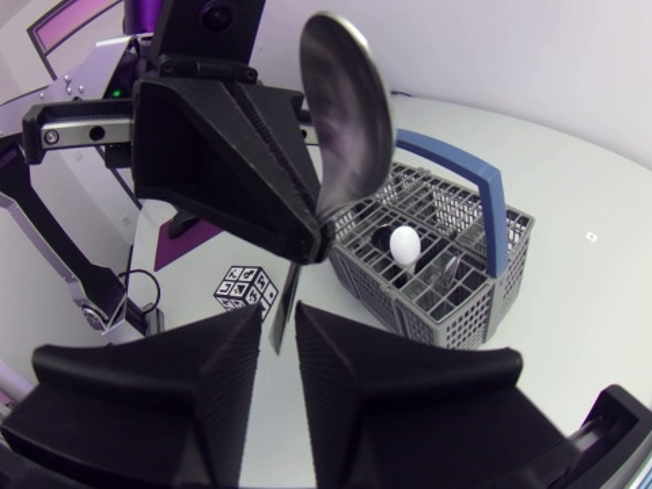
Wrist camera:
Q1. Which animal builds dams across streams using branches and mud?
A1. The beaver.

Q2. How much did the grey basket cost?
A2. Can't tell from the photo.

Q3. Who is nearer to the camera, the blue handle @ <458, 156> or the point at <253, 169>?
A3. point at <253, 169>

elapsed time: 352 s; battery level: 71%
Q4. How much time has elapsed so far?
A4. The elapsed time is 352 seconds.

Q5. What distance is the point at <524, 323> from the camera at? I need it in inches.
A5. 11.5

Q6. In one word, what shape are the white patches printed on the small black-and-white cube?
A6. Squares

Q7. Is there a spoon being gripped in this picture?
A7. Yes, a metal one.

